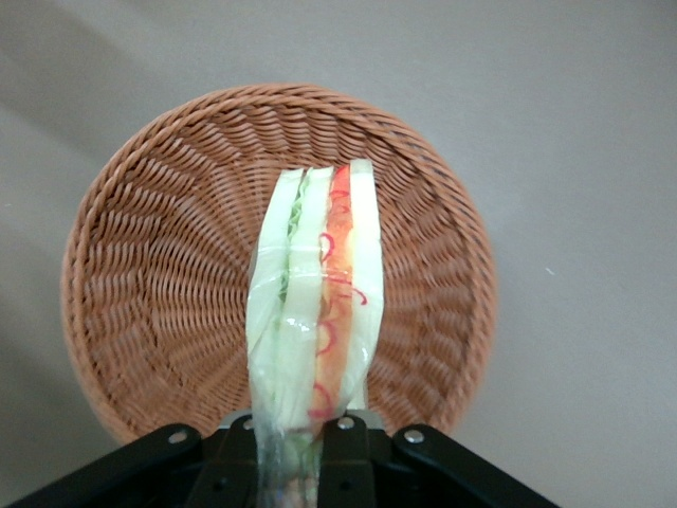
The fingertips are 16.8 cm off the table.
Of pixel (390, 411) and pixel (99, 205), pixel (390, 411) is lower.
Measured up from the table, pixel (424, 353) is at 2.3 cm.
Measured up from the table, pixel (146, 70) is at 0.0 cm.
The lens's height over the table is 32.5 cm.
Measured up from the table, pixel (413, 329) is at 1.6 cm.
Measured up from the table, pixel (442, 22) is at 0.0 cm.
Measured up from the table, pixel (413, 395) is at 3.3 cm.
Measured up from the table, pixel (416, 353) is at 1.9 cm.
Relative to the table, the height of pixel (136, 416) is 4.6 cm.
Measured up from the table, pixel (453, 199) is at 5.5 cm.
